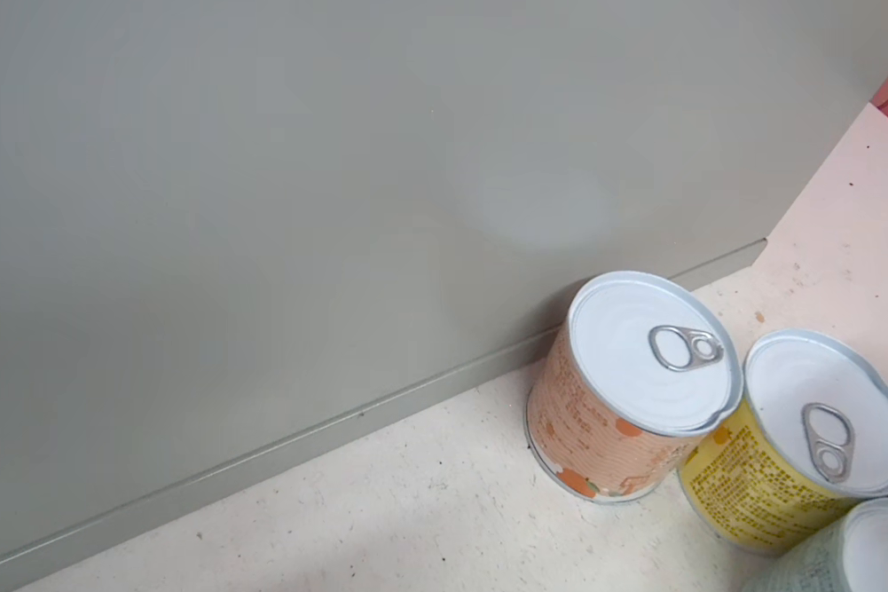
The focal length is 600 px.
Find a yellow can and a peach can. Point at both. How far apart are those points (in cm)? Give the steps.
Yellow can: at (812, 447), depth ≈ 23.3 cm
Peach can: at (640, 381), depth ≈ 23.1 cm
Difference across the image ≈ 7.2 cm
Depth difference = 23.3 − 23.1 = 0.2 cm
Straight-line distance = √(difference across the image² + depth difference²) = √(7.2² + 0.2²) = 7.2 cm
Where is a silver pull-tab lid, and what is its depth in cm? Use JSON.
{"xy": [705, 348], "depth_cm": 24.8}
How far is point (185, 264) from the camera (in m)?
0.142
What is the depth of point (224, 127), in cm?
12.2
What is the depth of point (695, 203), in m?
0.277
